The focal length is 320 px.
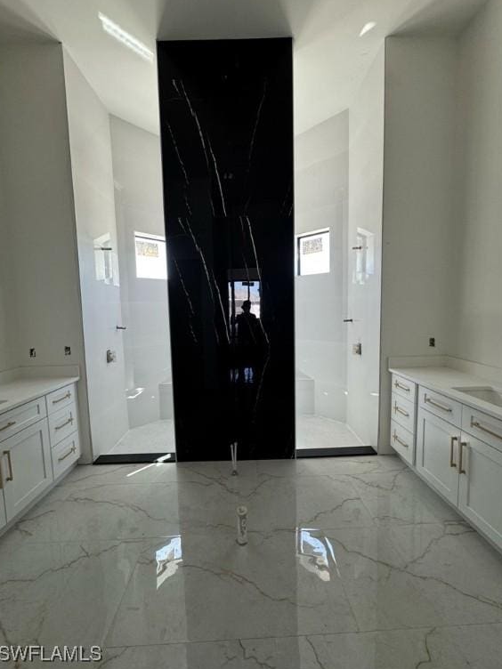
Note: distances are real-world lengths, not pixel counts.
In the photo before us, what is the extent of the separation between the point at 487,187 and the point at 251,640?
10.0ft

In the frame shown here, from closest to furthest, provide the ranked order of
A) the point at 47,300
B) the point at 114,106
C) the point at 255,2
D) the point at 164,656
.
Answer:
the point at 164,656 < the point at 255,2 < the point at 47,300 < the point at 114,106

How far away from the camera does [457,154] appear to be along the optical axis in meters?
2.62

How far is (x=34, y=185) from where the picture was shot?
2.61 meters

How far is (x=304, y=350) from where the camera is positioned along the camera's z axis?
4.06m

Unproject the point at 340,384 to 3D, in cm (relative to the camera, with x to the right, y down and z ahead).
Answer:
(106, 60, 382)

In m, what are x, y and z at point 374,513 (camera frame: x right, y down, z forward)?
(0.80, 1.17, 2.10)

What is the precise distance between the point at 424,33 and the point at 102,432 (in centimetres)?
436

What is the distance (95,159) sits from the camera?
10.2 feet

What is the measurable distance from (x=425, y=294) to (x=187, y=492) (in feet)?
8.24

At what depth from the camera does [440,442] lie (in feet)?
7.01

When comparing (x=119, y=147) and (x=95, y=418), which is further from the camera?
(x=119, y=147)

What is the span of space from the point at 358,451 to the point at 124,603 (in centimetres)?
213

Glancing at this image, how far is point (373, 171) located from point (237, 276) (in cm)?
155

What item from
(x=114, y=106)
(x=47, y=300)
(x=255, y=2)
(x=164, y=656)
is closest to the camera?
(x=164, y=656)

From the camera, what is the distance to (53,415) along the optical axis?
94.7 inches

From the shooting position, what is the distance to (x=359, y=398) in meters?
3.35

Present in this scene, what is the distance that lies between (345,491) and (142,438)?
220 cm

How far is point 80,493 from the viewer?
2425 millimetres

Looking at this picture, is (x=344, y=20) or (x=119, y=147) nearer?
(x=344, y=20)

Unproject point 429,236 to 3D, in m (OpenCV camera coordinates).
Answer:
(1.51, -0.83, 2.71)

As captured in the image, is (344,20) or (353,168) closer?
(344,20)

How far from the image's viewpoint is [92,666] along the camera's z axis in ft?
4.16
